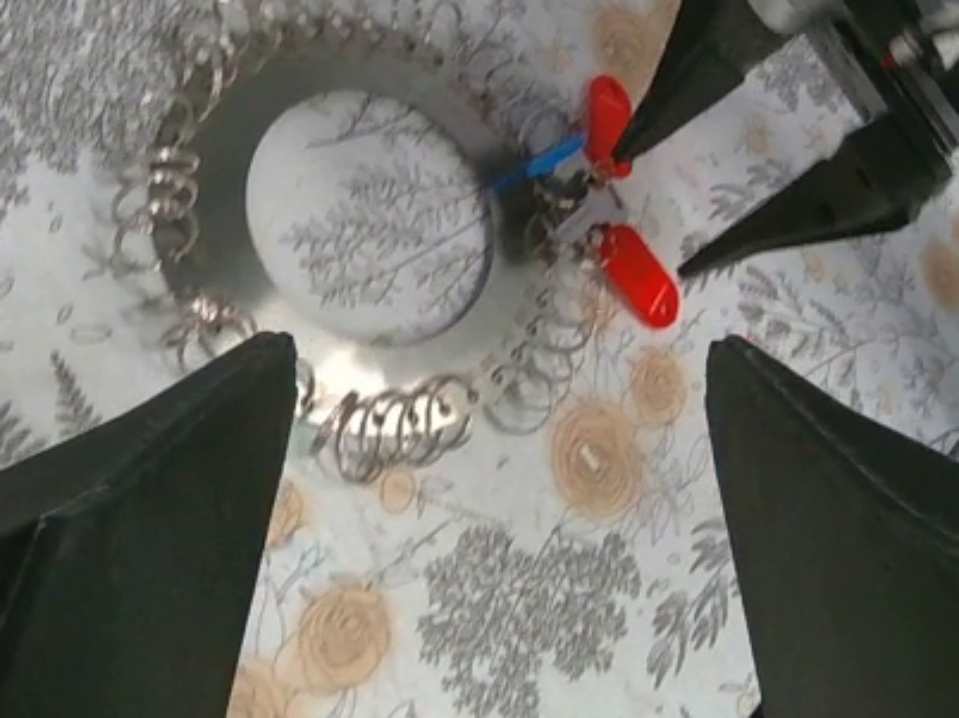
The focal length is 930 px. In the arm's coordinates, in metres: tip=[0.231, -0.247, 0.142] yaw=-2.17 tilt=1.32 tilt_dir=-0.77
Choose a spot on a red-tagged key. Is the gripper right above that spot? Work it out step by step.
Red-tagged key: pixel (642, 282)
Where the gripper would land: (223, 457)
Offset right in the picture ≈ 0.146 m
Offset up in the picture ≈ 0.077 m
Picture right, in the arm's axes = (cos(yaw), sin(yaw)) = (cos(-2.17), sin(-2.17)) = (-0.564, -0.826)
Picture up, in the arm's axes = (-sin(yaw), cos(yaw)) = (0.826, -0.564)
Move = offset right · picture right + offset up · picture up = 0.146 · (-0.564, -0.826) + 0.077 · (0.826, -0.564) = (-0.019, -0.164) m
New position = tip + move = (0.231, -0.247) + (-0.019, -0.164) = (0.212, -0.411) m
Length of the move = √((-0.019)² + (-0.164)²) = 0.165 m
Lined up (within 0.02 m)? 0.165 ≥ 0.02, so no
